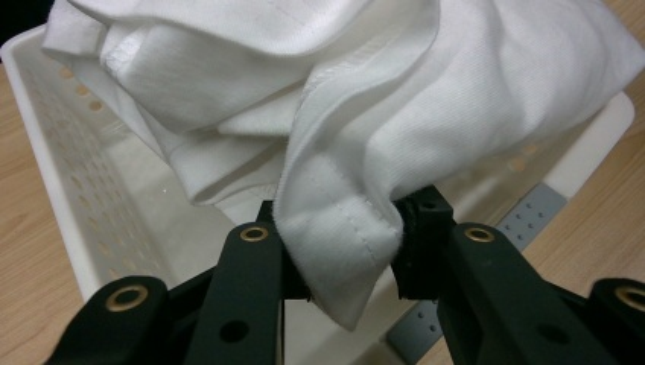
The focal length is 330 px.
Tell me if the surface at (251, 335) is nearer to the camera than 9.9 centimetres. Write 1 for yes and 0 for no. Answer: 1
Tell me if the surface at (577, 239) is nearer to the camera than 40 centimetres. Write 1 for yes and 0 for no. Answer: 1
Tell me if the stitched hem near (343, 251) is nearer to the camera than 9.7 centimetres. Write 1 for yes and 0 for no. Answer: 1
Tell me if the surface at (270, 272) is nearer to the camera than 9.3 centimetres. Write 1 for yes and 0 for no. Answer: 1
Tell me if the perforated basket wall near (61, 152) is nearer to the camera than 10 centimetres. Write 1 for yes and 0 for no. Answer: 0
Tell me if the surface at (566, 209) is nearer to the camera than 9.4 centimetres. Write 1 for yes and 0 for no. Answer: 0
